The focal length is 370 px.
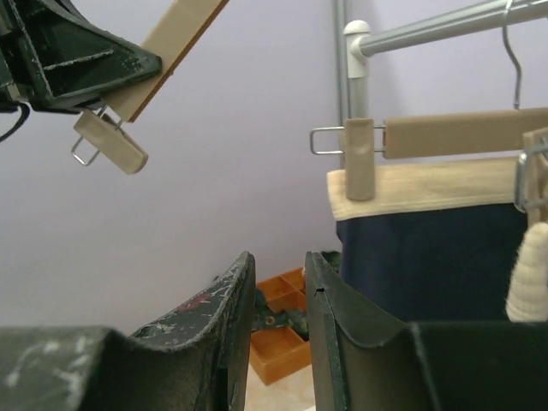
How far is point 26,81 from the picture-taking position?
0.269 metres

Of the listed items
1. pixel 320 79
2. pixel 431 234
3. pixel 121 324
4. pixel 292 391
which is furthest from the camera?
pixel 320 79

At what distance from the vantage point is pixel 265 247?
89.2 centimetres

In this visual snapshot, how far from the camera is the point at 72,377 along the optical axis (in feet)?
0.103

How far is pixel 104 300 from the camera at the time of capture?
0.748 meters

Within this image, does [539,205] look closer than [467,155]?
Yes

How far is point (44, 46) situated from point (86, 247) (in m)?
0.515

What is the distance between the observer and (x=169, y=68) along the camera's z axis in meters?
0.276

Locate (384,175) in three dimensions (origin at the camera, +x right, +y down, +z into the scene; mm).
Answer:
(79, -22, 261)

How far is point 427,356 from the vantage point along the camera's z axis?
0.034 meters

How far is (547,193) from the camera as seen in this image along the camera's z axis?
119 millimetres

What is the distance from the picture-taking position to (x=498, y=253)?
0.268 metres

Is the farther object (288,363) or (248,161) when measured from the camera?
(248,161)

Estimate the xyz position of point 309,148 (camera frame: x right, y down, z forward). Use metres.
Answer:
(0.085, -0.135, 0.878)

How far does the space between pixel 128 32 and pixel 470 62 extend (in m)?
0.585

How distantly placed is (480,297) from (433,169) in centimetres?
10.5

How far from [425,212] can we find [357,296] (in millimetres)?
191

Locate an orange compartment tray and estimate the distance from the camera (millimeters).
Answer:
[288, 334], 727 millimeters
